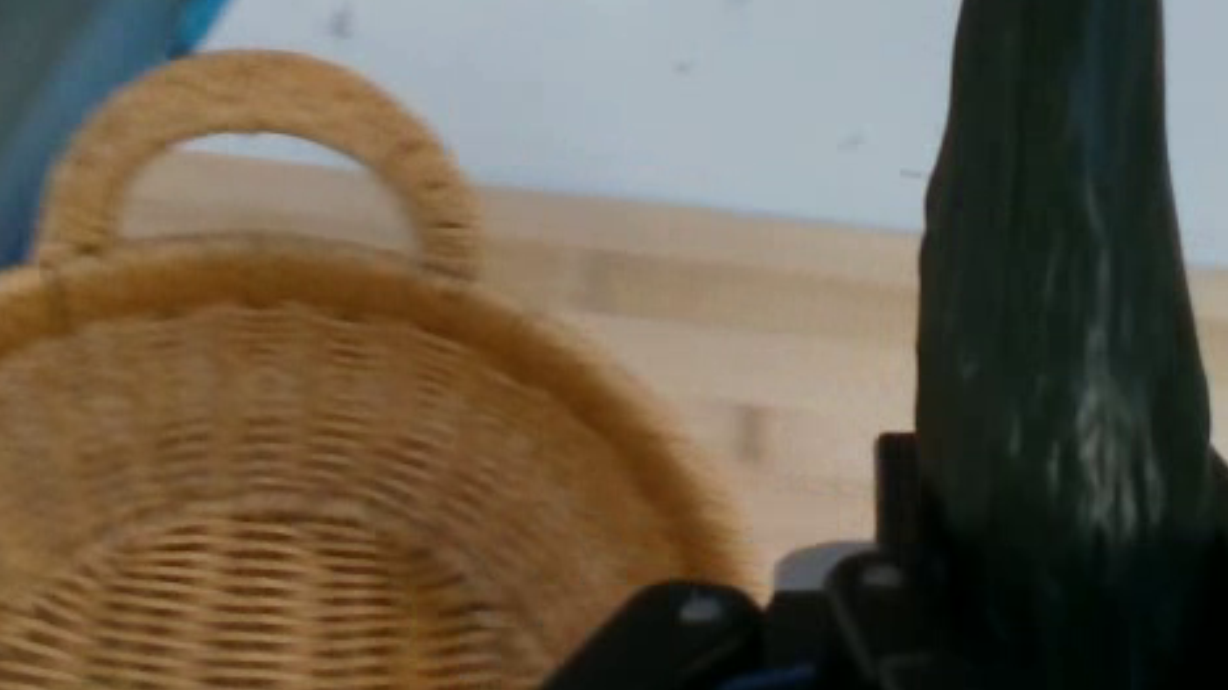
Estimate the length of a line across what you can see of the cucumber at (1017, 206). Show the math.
Real size ≈ 2.4 cm
Edges: (925, 213), (1171, 196)
Size in the image = sqrt((1171 - 925)^2 + (213 - 196)^2) = 247 px
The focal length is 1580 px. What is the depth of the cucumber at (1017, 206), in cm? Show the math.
Depth = focal length * real size / size in the image = 1580 * 2.4 / 247 = 15.4 cm
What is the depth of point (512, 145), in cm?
54.0
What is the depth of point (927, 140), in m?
0.564
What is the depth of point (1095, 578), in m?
0.143
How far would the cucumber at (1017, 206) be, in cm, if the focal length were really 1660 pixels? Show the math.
Depth = focal length * real size / size in the image = 1660 * 2.4 / 247 = 16.1 cm
